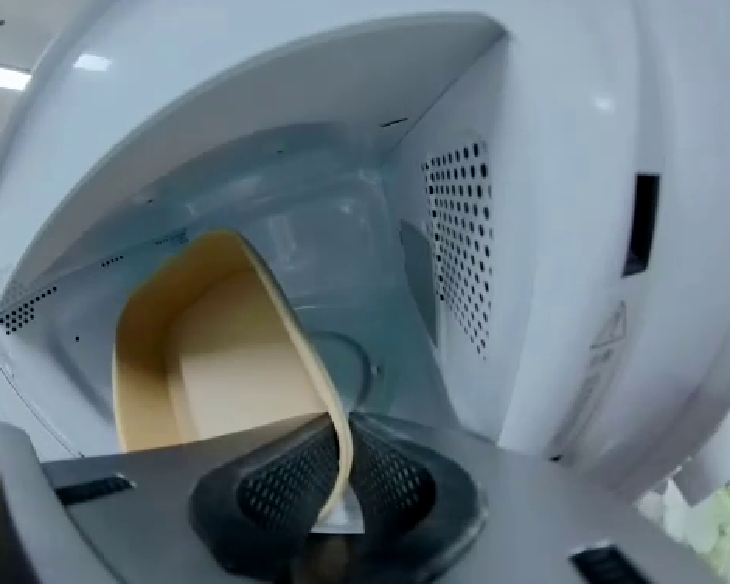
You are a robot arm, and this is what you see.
- Give me the depth of the yellow container at (222,359). (Unit: cm) Digits only.
= 14.1
- Tell me how far it is between pixel (319,452) and pixel (201,322). (Unit: cm) Digits only.
= 13.1
- What's nearer the camera in this picture, pixel (434,227) or pixel (274,193)?
= pixel (434,227)
